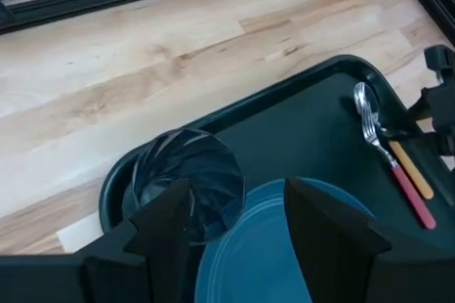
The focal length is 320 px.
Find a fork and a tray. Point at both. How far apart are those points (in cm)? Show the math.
Fork: at (368, 127), depth ≈ 46.8 cm
Tray: at (288, 129), depth ≈ 42.7 cm
Offset across the image ≈ 13.0 cm
Depth offset = 46.8 - 42.7 = 4.1 cm
Distance = √(offset across the image² + depth offset²) = √(13.0² + 4.1²) = 13.6 cm
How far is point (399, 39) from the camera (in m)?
0.569
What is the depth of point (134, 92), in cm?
38.0
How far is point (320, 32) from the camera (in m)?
0.511
